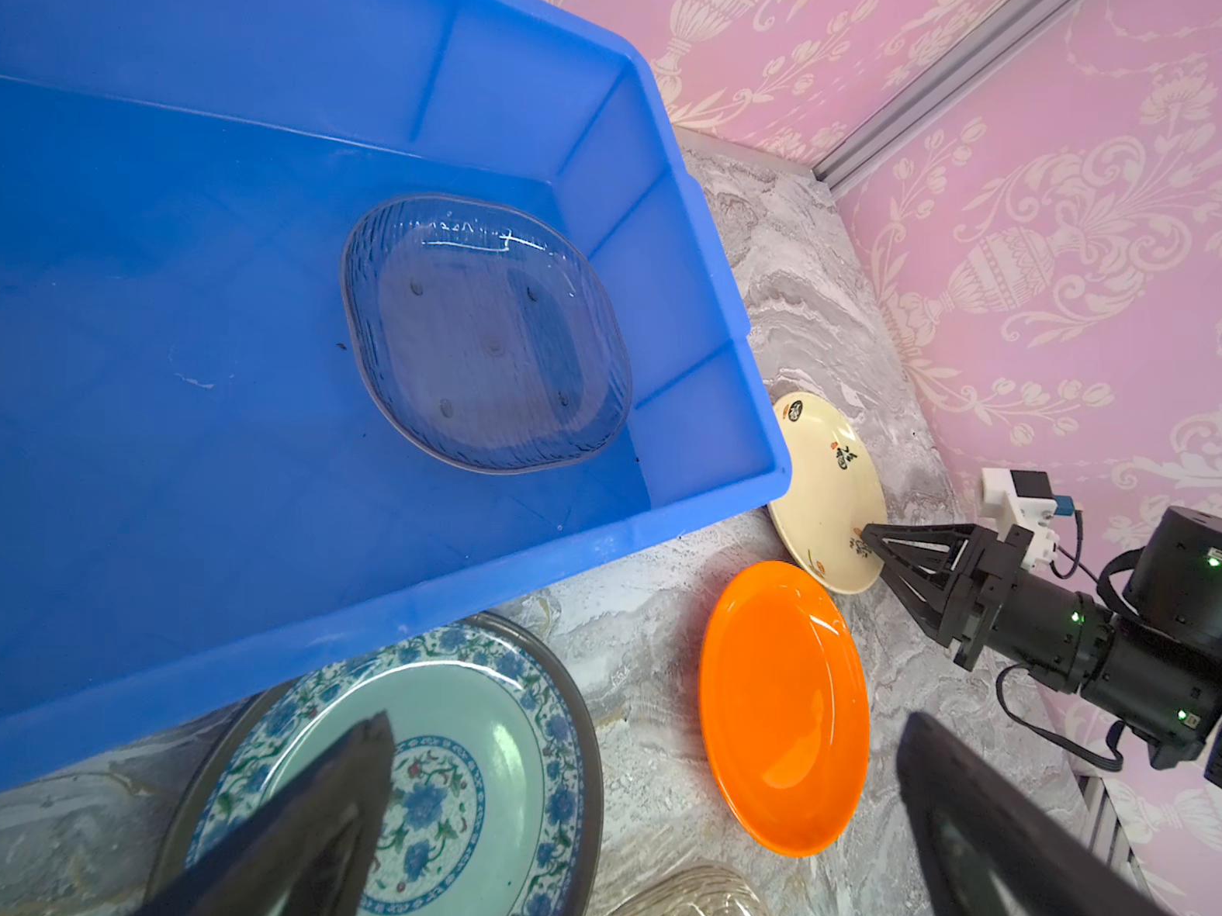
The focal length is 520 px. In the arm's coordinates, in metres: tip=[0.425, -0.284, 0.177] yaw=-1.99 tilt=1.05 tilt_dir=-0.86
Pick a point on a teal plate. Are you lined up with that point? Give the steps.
Teal plate: at (421, 793)
Spot straight below the gripper: (412, 722)
Error right in the picture ~ 0.007 m
Error up in the picture ~ -0.024 m
Picture right, in the arm's axes = (cos(yaw), sin(yaw)) = (cos(-1.99), sin(-1.99)) = (-0.407, -0.913)
Picture up, in the arm's axes = (-sin(yaw), cos(yaw)) = (0.913, -0.407)
Move = error right * picture right + error up * picture up = 0.007 * (-0.407, -0.913) + (-0.024) * (0.913, -0.407) = (-0.025, 0.003) m
New position = tip + move = (0.425, -0.284) + (-0.025, 0.003) = (0.400, -0.281) m
Distance to move = sqrt((-0.025)**2 + 0.003**2) = 0.025 m
Lined up (within 0.02 m)? 0.025 >= 0.02, so no
